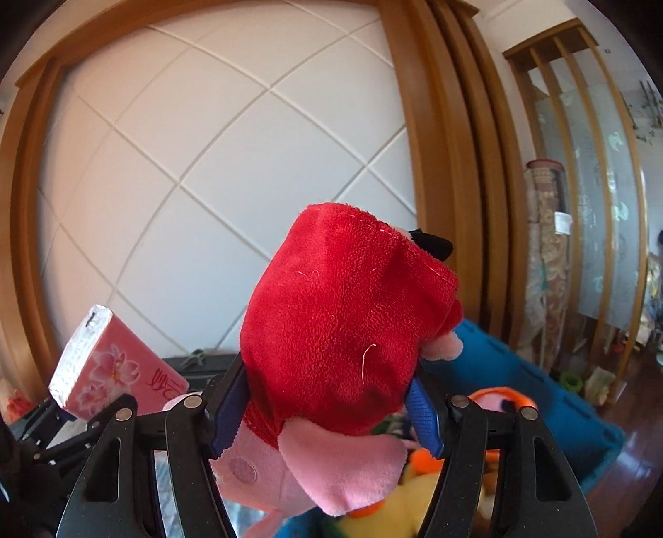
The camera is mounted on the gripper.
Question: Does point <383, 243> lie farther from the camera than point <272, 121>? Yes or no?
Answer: No

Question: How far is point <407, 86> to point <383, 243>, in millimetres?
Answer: 833

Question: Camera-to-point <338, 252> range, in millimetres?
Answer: 89

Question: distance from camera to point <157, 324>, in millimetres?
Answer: 699

